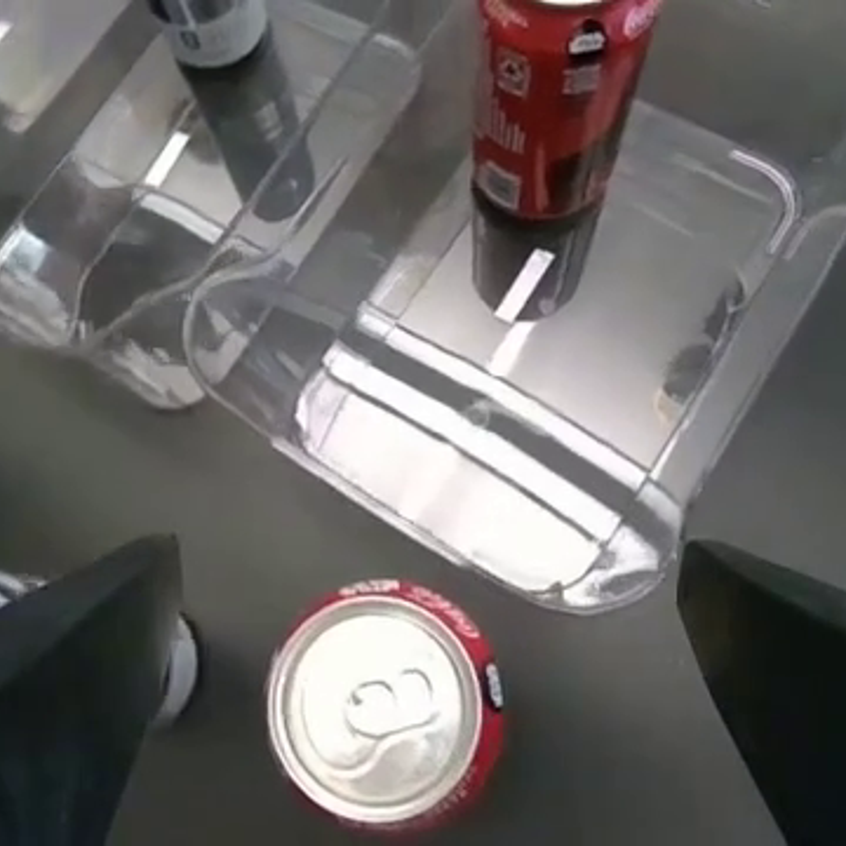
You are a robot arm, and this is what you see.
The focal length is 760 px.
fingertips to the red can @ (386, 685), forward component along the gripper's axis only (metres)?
Approx. 0.063 metres.

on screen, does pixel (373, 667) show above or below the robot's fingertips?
Below.

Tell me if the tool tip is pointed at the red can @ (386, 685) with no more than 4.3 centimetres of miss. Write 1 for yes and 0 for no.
0

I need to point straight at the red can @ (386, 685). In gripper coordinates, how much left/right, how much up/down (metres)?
0.004 metres left, 0.075 metres down.

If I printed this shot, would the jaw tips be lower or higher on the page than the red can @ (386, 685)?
Higher.

